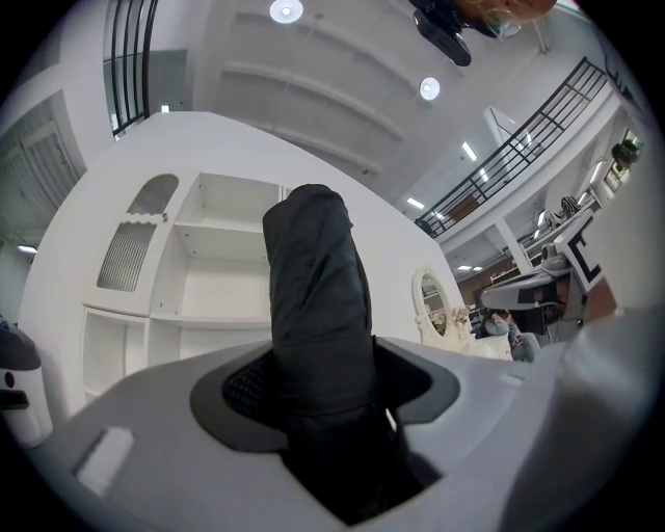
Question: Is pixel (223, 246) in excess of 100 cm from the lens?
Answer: no

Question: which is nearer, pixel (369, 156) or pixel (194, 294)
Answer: pixel (194, 294)

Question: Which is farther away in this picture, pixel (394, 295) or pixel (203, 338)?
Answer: pixel (394, 295)

